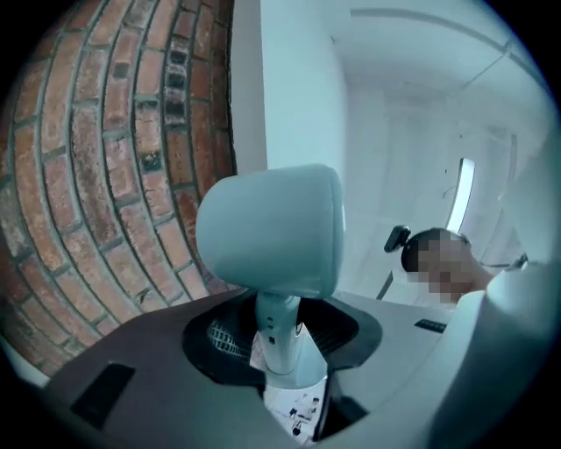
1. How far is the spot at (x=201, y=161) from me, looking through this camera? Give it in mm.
~257mm
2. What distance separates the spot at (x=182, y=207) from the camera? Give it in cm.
~24.5cm
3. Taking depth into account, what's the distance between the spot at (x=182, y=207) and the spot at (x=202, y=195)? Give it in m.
~0.053m
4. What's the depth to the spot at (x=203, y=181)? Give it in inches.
~10.8in
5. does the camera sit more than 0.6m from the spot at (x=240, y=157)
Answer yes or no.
No
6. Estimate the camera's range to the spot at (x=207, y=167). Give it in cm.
~27.3cm
